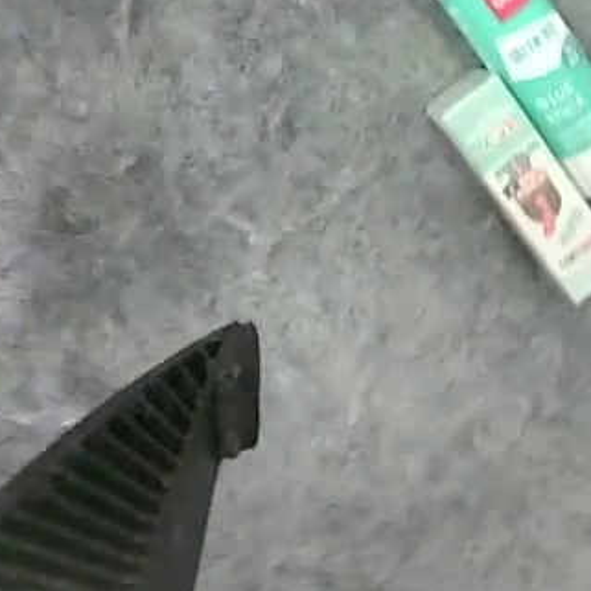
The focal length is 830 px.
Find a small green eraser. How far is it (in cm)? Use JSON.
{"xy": [527, 185], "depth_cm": 18.9}
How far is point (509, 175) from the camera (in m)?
0.188
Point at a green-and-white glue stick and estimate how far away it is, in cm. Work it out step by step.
Location: (518, 23)
Opposite edges: (481, 61), (556, 9)
Size in pixels = √((556 − 481)² + (61 − 9)²) = 91 px
Actual size ≈ 1.9 cm
Depth = focal length × actual size / size in pixels = 830 × 1.9 / 91 = 17.3 cm
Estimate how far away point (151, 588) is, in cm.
8.6
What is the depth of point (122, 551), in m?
0.085
